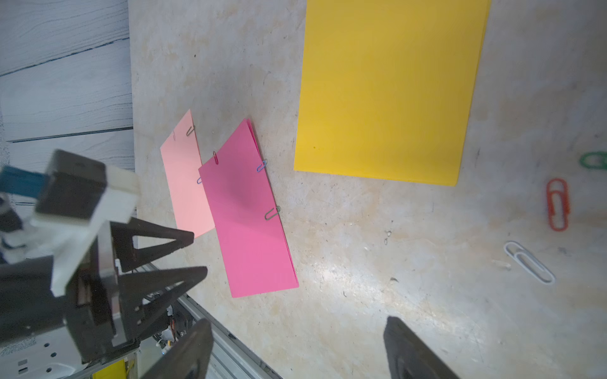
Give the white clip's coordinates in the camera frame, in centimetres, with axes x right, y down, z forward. (13.8, 3.4, 12.8)
